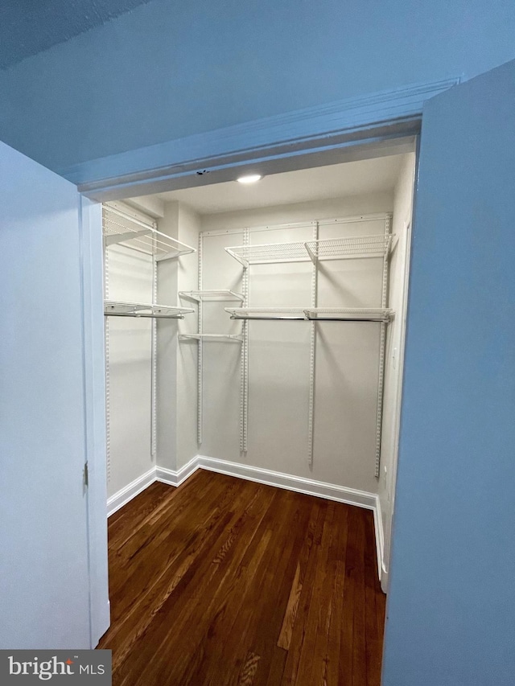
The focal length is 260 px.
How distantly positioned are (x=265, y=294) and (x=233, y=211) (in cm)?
85

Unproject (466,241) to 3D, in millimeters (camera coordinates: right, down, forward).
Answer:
(442, -215, 550)

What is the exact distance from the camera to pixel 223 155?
2.57 feet

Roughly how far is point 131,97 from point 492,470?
147 cm

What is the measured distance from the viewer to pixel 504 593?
0.54 m

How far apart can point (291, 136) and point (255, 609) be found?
2.11 m

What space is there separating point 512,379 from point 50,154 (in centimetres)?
162

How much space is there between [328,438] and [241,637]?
1.37m

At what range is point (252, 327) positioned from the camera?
8.07 feet

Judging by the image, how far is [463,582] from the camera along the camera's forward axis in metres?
0.57

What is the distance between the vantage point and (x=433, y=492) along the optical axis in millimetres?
591

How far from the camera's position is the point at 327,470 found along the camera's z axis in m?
2.29

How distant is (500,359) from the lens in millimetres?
532

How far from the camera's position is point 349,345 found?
218 cm

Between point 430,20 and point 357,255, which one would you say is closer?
point 430,20

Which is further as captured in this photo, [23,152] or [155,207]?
[155,207]

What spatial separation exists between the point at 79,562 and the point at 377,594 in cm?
158

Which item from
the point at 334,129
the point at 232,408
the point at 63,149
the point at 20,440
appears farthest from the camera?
the point at 232,408

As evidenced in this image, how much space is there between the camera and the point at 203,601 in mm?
1424

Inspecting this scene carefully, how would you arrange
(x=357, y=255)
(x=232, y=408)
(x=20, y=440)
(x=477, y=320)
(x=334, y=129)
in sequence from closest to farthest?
(x=477, y=320), (x=334, y=129), (x=20, y=440), (x=357, y=255), (x=232, y=408)

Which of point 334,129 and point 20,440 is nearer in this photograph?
point 334,129

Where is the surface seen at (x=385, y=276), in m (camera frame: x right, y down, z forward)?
(1.01, -0.53, 2.05)

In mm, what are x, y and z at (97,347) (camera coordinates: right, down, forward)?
(-707, 21, 1148)
